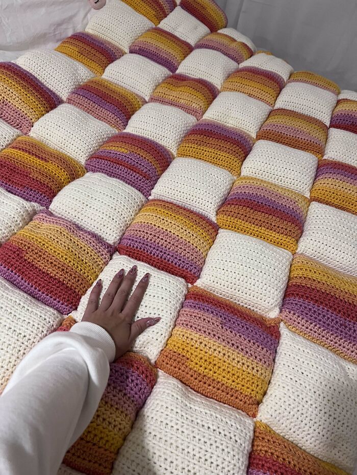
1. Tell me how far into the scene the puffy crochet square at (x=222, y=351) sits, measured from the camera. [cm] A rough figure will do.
101
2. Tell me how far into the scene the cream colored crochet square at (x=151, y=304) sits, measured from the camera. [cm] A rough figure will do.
106
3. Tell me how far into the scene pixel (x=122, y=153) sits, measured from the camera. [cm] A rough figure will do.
129
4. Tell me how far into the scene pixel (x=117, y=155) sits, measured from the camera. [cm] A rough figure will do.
128
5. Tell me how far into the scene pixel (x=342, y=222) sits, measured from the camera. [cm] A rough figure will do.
122
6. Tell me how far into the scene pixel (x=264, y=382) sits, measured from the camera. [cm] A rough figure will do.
100
